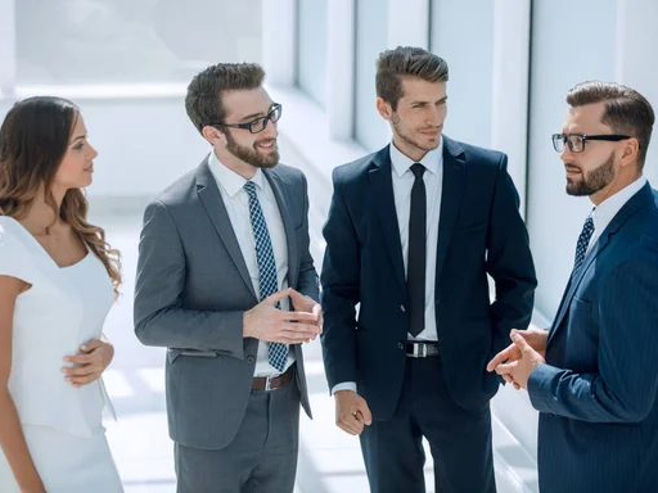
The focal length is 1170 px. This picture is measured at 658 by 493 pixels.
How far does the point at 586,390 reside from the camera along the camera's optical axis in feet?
8.95

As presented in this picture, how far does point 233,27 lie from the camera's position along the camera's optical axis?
12106 mm

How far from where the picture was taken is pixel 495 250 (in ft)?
11.8

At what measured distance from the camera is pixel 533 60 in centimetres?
564

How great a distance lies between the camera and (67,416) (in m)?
2.95

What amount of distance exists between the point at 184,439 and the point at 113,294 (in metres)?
0.52

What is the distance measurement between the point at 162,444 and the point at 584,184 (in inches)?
125

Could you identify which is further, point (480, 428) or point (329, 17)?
point (329, 17)

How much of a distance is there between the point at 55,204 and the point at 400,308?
1092 millimetres

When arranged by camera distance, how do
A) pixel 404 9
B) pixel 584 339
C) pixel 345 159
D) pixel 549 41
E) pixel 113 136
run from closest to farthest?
pixel 584 339, pixel 549 41, pixel 404 9, pixel 345 159, pixel 113 136

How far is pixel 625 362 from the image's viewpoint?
266 cm

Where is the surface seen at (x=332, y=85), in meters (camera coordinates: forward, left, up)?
(8.74, -0.02, 1.20)

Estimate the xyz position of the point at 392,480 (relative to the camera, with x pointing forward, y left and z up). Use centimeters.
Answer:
(363, -20, -73)

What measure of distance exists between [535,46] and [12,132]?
3287 millimetres

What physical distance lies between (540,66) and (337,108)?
3.33 meters

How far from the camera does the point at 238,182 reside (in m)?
3.44

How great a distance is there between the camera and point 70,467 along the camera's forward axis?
2937 millimetres

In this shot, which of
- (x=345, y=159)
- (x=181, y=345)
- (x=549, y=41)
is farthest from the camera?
(x=345, y=159)

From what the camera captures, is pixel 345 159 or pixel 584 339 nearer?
pixel 584 339

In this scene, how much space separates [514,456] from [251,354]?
2198 mm

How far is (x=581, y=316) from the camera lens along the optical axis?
282 centimetres

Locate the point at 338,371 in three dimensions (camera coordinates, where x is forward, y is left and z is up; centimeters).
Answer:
(359, -3, -38)

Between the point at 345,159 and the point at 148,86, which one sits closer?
the point at 345,159
